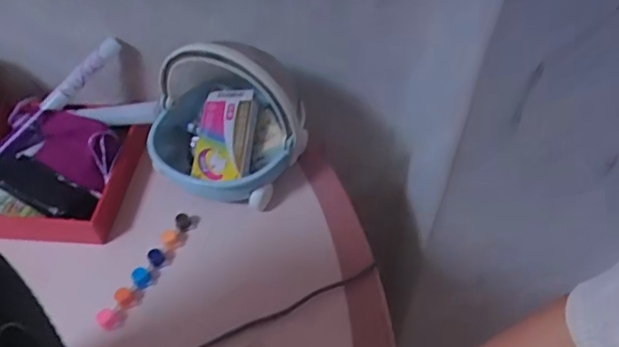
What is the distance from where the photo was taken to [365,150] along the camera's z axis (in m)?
0.963

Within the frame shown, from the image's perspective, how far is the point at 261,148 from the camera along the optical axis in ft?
2.244

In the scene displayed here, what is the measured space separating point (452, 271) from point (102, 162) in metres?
0.548

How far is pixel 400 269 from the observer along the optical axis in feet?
3.729

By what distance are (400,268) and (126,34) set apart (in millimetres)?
749

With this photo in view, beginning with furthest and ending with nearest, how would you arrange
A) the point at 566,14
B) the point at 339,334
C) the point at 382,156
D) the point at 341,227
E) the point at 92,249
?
the point at 382,156 > the point at 341,227 > the point at 92,249 > the point at 339,334 > the point at 566,14

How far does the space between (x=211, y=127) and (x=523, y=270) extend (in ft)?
1.726

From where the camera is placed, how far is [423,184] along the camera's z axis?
1.080 meters

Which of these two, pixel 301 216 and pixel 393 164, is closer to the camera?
pixel 301 216

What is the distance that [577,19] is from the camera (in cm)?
45.4

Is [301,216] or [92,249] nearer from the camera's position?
[92,249]

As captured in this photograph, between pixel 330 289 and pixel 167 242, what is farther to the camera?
pixel 167 242

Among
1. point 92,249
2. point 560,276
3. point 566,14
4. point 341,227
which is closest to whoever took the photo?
point 566,14

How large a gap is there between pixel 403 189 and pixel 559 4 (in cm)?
70.6

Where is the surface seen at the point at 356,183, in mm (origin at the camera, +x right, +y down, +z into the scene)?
(100, 22, 1086)

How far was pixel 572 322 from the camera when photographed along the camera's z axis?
0.958 ft

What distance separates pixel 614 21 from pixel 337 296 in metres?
0.386

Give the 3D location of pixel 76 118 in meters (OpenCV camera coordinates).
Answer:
(-0.318, -0.076, 0.689)

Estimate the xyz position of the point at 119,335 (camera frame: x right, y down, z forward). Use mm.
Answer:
(-207, 177, 549)

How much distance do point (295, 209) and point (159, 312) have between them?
0.736 ft

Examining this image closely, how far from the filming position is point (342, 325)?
52.9 cm

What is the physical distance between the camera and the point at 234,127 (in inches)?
25.72

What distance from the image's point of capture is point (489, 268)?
31.27 inches
